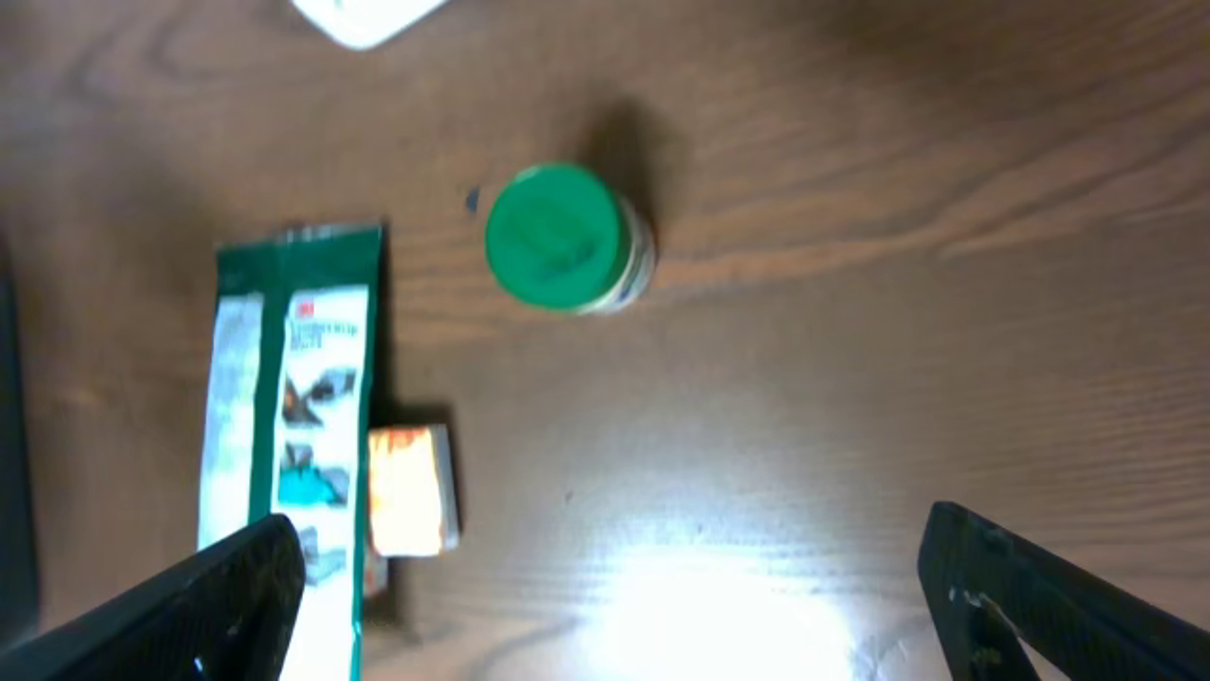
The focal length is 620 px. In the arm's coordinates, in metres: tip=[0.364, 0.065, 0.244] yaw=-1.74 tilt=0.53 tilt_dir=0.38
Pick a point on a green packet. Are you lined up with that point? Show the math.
Green packet: at (292, 362)
Spot straight below the gripper: (735, 409)
Error right in the picture: about -0.273 m
Error up in the picture: about 0.022 m
Picture right, in the arm's axes = (cos(yaw), sin(yaw)) = (cos(-1.74), sin(-1.74)) = (-0.168, -0.986)
Picture up, in the arm's axes = (-sin(yaw), cos(yaw)) = (0.986, -0.168)
Move = error right * picture right + error up * picture up = -0.273 * (-0.168, -0.986) + 0.022 * (0.986, -0.168) = (0.068, 0.265) m
Target = tip + move = (0.364, 0.065) + (0.068, 0.265) = (0.432, 0.330) m
Length of the move = sqrt(0.068^2 + 0.265^2) = 0.274 m
Lined up (within 0.02 m)? 0.274 >= 0.02, so no
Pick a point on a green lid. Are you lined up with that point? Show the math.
Green lid: at (556, 239)
Spot straight below the gripper: (735, 409)
Error right in the picture: about -0.071 m
Error up in the picture: about 0.082 m
Picture right, in the arm's axes = (cos(yaw), sin(yaw)) = (cos(-1.74), sin(-1.74)) = (-0.168, -0.986)
Picture up, in the arm's axes = (-sin(yaw), cos(yaw)) = (0.986, -0.168)
Move = error right * picture right + error up * picture up = -0.071 * (-0.168, -0.986) + 0.082 * (0.986, -0.168) = (0.093, 0.056) m
Target = tip + move = (0.364, 0.065) + (0.093, 0.056) = (0.457, 0.121) m
Length of the move = sqrt(0.093^2 + 0.056^2) = 0.109 m
Lined up (within 0.02 m)? 0.109 >= 0.02, so no
